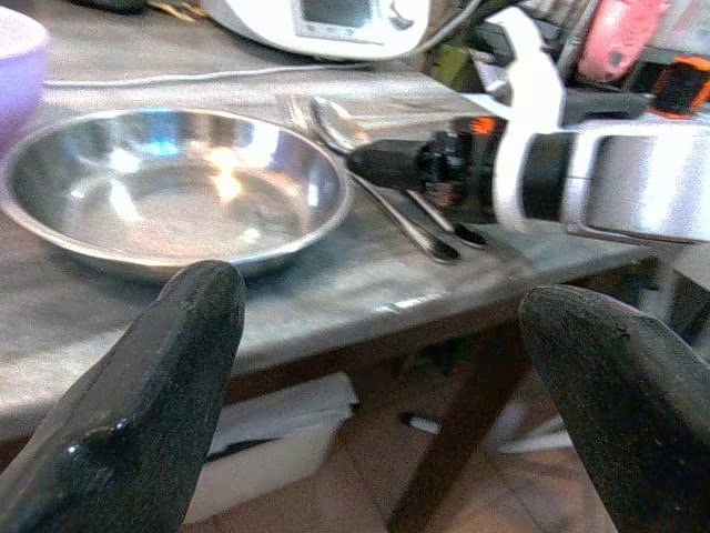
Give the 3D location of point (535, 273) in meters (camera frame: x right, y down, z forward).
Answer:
(0.095, 0.004, 0.243)

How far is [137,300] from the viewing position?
0.180m

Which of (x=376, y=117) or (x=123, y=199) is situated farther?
(x=376, y=117)

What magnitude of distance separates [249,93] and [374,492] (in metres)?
0.743

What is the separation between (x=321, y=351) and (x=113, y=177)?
143 mm

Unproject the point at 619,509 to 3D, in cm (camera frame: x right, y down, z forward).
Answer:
(4.1, 3.9, 7.1)

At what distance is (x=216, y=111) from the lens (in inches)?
10.63

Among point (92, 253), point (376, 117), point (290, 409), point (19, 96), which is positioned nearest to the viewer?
point (92, 253)

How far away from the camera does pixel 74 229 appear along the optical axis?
7.77 inches

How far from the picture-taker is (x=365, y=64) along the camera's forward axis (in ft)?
1.817

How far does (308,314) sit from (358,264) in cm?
4.4

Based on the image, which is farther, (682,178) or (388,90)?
(388,90)

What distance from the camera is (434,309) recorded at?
223 millimetres

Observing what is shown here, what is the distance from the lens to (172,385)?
0.211ft

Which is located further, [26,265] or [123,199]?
[123,199]

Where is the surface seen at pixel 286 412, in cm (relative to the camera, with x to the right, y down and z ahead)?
(-10.5, 21.5, 66.2)

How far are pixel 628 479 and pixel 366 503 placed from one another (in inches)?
34.03

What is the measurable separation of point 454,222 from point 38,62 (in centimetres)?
22.6

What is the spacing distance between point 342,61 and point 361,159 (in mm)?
315

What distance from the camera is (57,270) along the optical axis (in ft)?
0.612

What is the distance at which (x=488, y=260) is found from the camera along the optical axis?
242 millimetres

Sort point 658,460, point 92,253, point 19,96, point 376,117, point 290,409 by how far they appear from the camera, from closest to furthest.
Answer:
1. point 658,460
2. point 92,253
3. point 19,96
4. point 376,117
5. point 290,409

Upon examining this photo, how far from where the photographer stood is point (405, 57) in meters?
0.573
